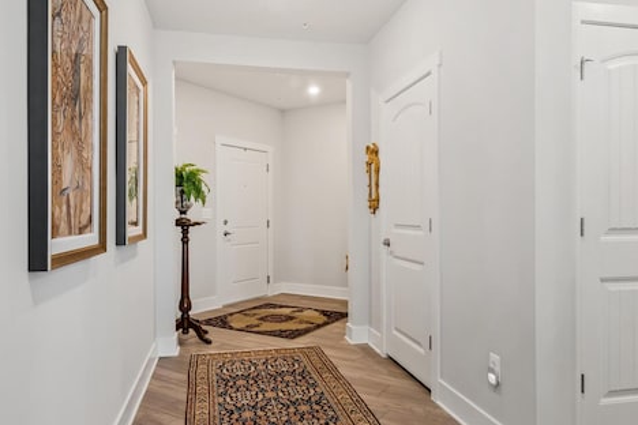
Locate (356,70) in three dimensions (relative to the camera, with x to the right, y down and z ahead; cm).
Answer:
(33, -124, 424)

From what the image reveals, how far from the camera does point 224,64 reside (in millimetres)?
4018

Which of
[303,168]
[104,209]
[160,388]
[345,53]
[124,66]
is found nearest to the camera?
[104,209]

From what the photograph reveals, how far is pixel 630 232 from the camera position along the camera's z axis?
2.25 metres

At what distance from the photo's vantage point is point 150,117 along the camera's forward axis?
370 centimetres

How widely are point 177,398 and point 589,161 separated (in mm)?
2595

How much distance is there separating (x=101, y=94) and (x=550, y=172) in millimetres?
1864

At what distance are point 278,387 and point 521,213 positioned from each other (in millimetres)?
1837

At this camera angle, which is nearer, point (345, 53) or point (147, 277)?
point (147, 277)

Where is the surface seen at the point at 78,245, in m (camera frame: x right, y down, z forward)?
(-0.80, 0.11, 1.63)

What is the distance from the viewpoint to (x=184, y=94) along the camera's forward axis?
5492mm

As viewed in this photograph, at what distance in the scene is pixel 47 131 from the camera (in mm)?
1294

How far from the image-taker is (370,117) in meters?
4.19

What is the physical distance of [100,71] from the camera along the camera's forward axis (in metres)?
1.94

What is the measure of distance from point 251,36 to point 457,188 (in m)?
2.30

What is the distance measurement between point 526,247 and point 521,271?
4.6 inches

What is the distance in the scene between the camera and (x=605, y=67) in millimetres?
2222

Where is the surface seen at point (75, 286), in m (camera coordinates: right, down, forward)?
(-0.84, 0.26, 1.68)

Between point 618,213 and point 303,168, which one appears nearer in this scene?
point 618,213

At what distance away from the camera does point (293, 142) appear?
684 cm

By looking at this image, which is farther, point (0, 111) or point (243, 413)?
point (243, 413)

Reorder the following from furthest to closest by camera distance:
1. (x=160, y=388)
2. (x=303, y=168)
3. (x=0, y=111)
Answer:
(x=303, y=168), (x=160, y=388), (x=0, y=111)

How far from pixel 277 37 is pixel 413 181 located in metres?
1.78
